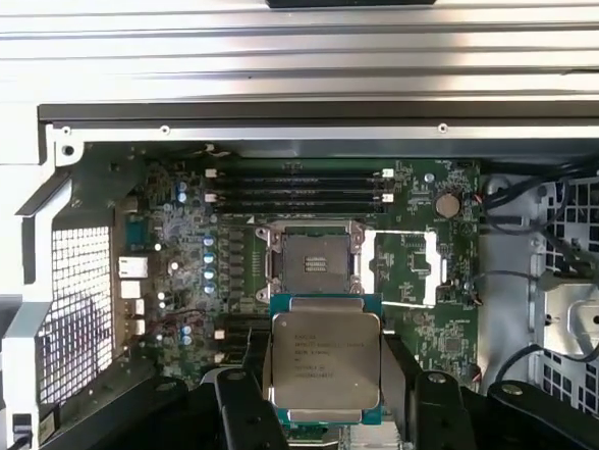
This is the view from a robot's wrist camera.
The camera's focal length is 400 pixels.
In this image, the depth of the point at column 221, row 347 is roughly 33.9 centimeters.
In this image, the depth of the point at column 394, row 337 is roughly 15.4 centimeters.
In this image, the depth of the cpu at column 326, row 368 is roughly 16.0 centimeters.
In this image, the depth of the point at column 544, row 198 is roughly 36.3 centimeters.
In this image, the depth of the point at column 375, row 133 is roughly 20.0 centimeters.
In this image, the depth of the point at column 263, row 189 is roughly 34.8 centimeters.
